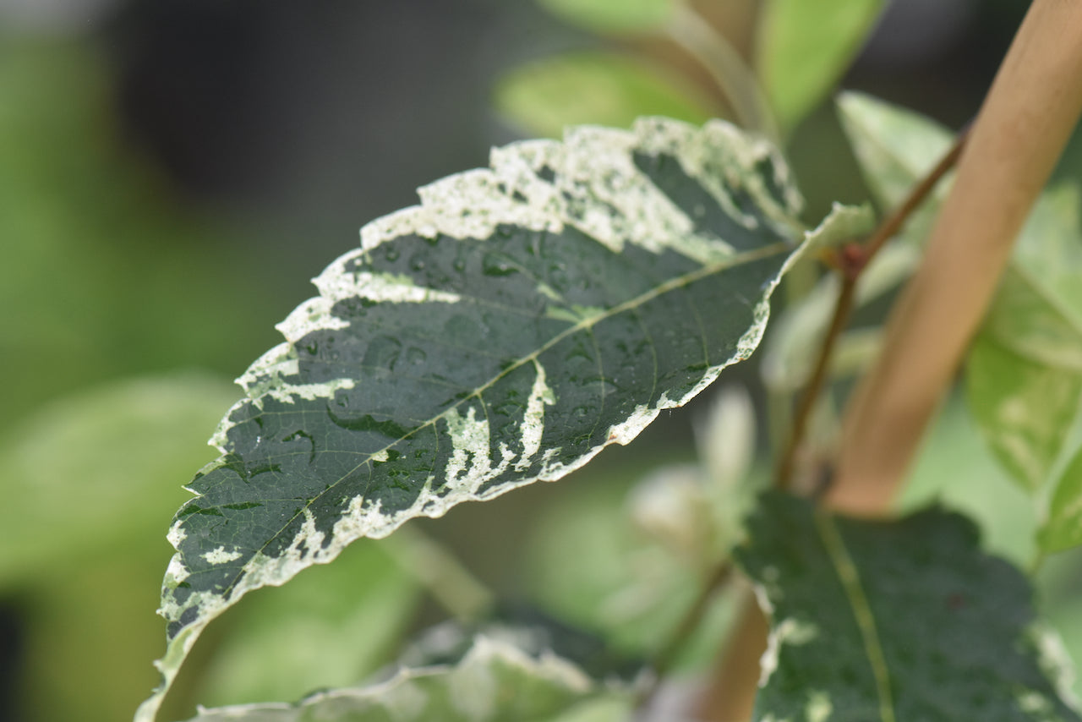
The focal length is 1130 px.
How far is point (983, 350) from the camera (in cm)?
12.4
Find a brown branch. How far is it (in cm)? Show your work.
Location: (849, 297)
Opposite edges: (777, 485), (965, 128)
Span in the image = √((965 - 777)² + (485 - 128)²) = 403 px
Real span ≈ 4.0 cm
Distance = focal length × real span / span in the image = 1130 × 4.0 / 403 = 11.2 cm
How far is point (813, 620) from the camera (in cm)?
11.3
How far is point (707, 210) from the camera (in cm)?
11.2
